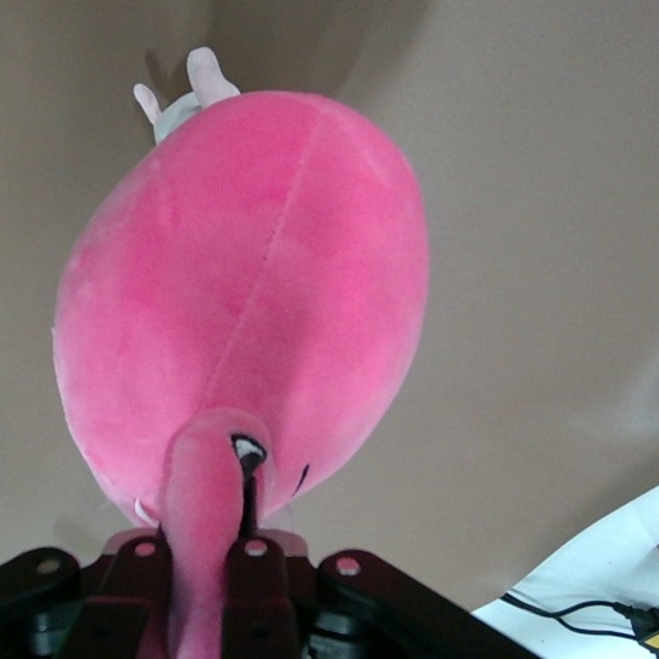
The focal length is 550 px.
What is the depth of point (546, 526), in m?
0.662
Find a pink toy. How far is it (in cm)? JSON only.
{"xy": [240, 304], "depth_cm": 16.7}
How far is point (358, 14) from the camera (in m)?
0.400
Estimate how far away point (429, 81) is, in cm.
41.4
